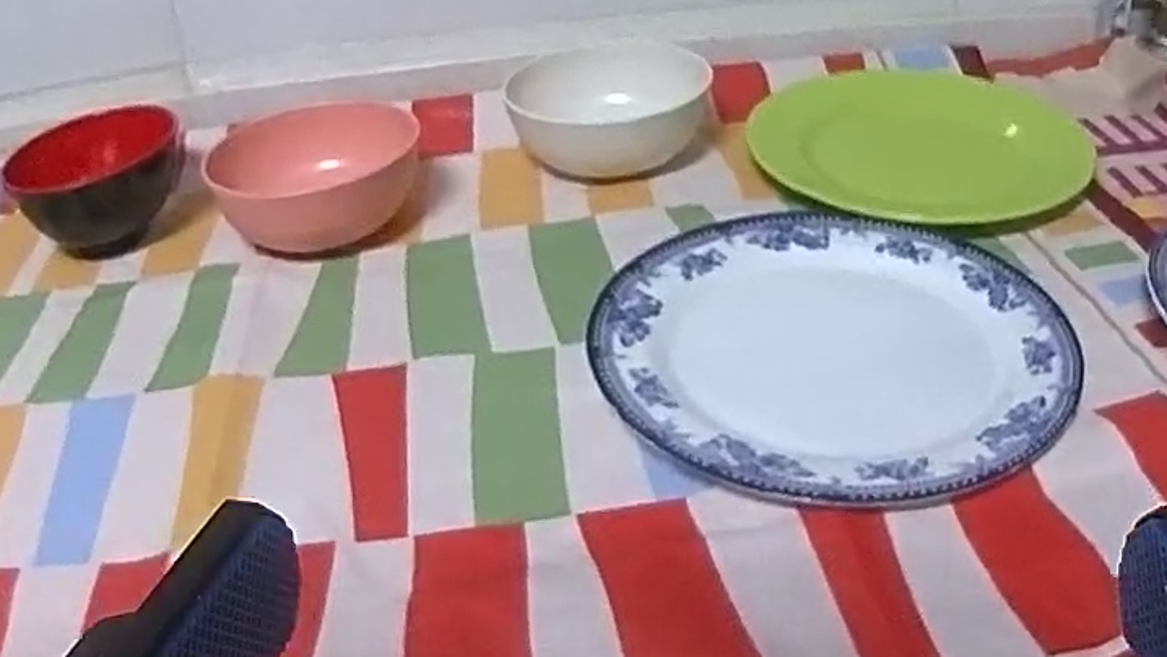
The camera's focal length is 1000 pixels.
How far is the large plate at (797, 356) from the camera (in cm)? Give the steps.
Physical size ~ 19.7 cm
Edges: (588, 325), (1079, 395)
Size in pixels = sqrt((1079 - 588)**2 + (395 - 325)**2) = 496 px
Depth = focal length * physical size / size in pixels = 1000 * 19.7 / 496 = 39.7 cm
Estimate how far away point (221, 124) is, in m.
0.598
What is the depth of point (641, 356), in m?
0.390
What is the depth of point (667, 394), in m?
0.372
